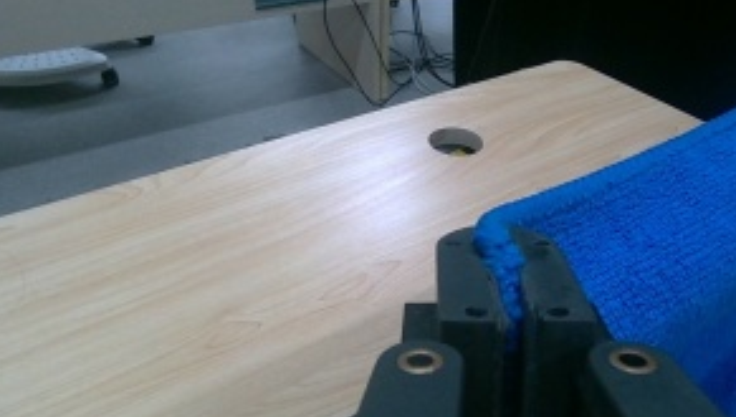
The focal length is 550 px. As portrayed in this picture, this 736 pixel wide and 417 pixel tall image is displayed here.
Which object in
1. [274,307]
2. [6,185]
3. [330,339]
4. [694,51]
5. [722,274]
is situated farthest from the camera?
[6,185]

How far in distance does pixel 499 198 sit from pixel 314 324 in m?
0.186

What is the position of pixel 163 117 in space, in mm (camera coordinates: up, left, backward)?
(262, 589, -1701)

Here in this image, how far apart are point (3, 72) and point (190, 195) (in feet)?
5.192

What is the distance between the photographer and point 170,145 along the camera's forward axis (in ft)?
5.182

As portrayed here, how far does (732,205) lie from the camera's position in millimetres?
147

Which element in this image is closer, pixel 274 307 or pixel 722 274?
pixel 722 274

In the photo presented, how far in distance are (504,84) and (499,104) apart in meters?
0.052

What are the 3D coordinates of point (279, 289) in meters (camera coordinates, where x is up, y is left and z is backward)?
(-0.051, 0.054, -0.351)

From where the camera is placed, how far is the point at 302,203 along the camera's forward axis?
1.386 feet

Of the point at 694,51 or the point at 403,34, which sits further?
the point at 403,34

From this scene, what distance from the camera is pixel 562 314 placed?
7.7cm

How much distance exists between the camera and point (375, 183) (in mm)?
443

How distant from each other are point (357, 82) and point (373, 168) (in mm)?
1444

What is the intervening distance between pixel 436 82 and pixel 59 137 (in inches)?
44.91

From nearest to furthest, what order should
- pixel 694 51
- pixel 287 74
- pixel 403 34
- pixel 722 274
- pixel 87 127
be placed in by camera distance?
pixel 722 274 < pixel 694 51 < pixel 87 127 < pixel 287 74 < pixel 403 34

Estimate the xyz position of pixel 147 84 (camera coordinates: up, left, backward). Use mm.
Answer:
(389, 688, -1862)

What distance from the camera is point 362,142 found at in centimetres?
49.2

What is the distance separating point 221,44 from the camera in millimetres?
2128

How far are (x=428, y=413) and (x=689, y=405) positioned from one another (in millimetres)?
29

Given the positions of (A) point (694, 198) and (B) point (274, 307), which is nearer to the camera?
(A) point (694, 198)

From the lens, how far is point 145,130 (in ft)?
5.385

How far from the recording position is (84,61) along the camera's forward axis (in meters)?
1.766
